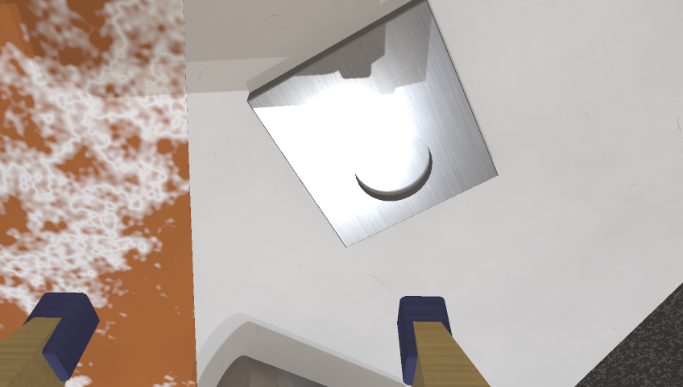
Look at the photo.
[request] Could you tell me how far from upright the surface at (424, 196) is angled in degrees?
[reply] 90 deg
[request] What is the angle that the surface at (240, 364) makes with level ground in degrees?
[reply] 90 deg
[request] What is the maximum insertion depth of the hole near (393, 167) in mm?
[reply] 5 millimeters
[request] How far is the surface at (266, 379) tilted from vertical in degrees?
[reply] 10 deg
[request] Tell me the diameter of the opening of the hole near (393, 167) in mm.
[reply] 33 millimeters
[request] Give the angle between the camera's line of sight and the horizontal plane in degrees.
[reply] 60 deg
